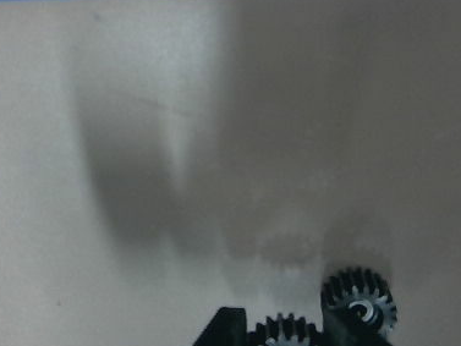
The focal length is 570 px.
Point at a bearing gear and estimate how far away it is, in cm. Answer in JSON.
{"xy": [360, 289], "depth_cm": 16.5}
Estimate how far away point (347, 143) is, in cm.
16.0
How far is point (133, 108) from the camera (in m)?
0.157
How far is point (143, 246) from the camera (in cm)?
17.1
